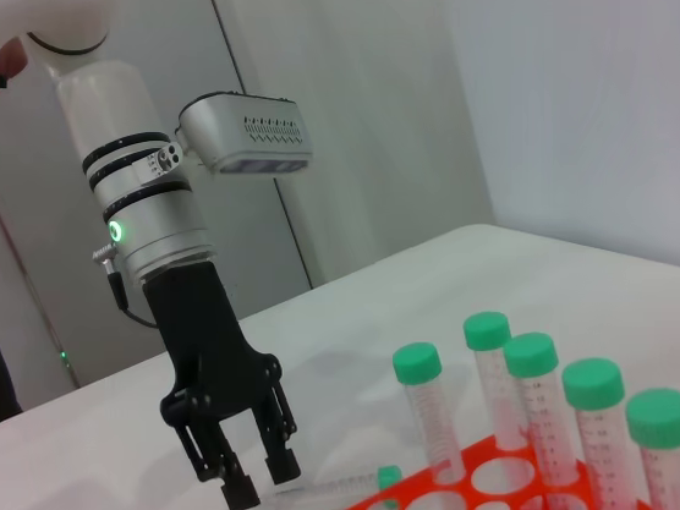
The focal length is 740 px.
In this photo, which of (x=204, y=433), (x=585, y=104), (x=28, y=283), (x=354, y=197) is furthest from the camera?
(x=28, y=283)

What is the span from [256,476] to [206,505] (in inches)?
1.52

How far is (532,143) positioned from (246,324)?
14.09 inches

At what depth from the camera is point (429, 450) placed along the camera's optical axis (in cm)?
31.5

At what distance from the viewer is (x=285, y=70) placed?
1571 mm

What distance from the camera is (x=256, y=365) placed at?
1.484ft

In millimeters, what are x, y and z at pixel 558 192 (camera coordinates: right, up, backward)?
(220, 63, -747)

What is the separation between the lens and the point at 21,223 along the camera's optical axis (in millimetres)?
1781

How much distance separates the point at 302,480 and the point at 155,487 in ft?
0.380

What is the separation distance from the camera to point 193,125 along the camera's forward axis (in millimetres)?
425

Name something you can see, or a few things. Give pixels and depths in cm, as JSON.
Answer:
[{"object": "tube", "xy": [328, 486], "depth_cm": 47.4}]

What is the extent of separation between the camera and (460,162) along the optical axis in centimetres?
113.7

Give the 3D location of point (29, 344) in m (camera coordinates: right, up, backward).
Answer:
(-0.772, -0.222, -1.865)

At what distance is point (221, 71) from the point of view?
1801 mm

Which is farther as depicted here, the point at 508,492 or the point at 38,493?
the point at 38,493

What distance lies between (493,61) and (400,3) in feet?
1.365

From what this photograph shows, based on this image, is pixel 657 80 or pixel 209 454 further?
pixel 657 80

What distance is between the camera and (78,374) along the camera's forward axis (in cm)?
190.8
